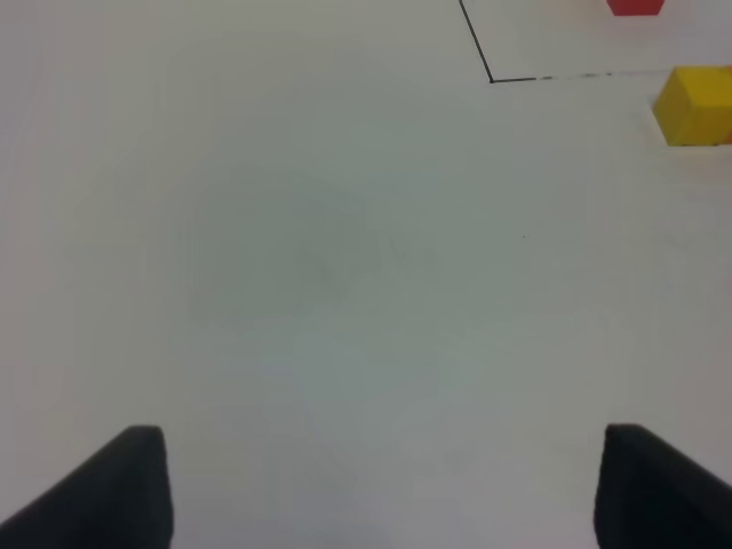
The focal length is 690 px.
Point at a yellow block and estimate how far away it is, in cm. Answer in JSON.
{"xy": [692, 109], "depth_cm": 46.5}
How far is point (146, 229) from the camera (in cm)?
41.9
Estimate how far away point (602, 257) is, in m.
0.433
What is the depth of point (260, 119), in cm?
48.1
